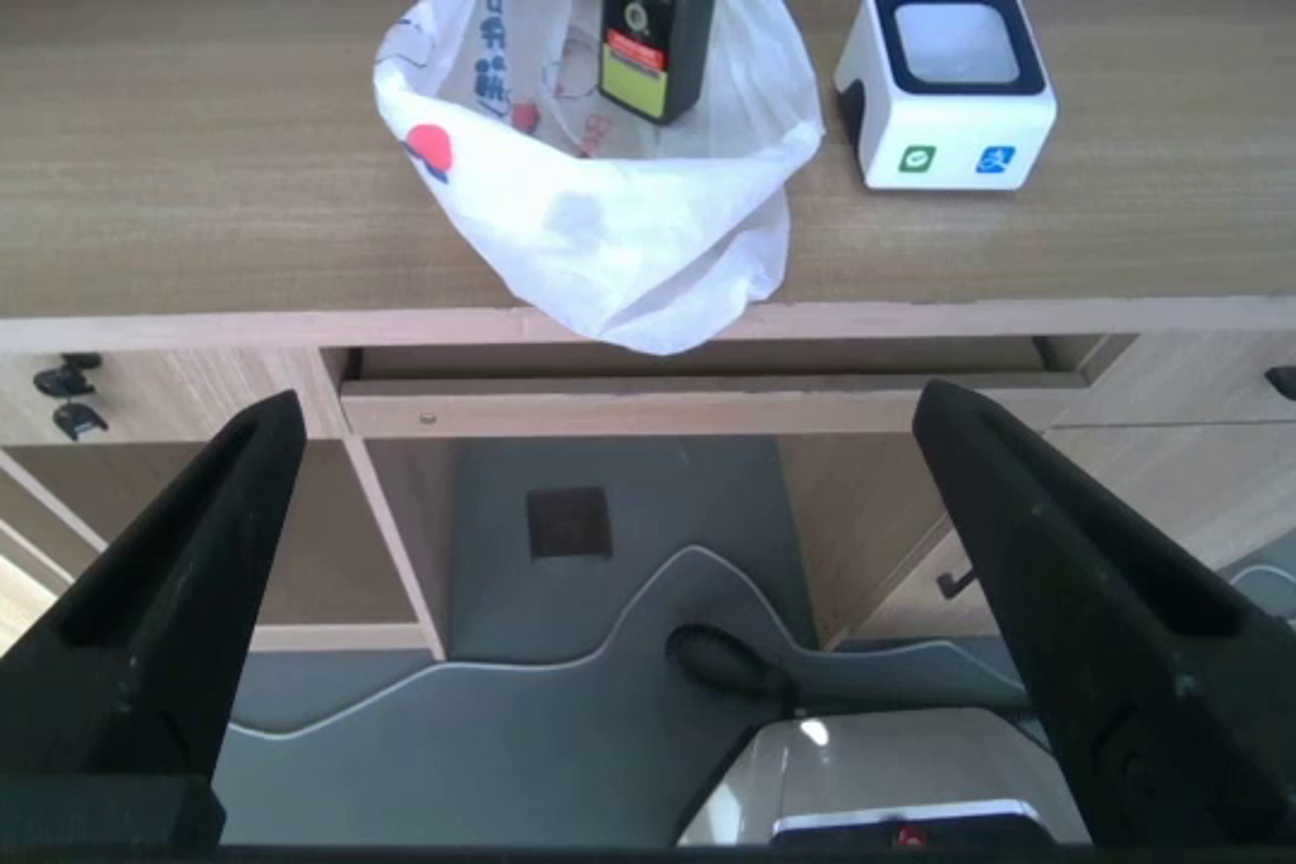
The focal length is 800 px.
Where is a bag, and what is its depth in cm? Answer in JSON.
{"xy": [620, 212], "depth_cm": 36.9}
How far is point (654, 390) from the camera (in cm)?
52.4
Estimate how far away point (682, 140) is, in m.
0.497
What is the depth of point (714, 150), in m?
0.488
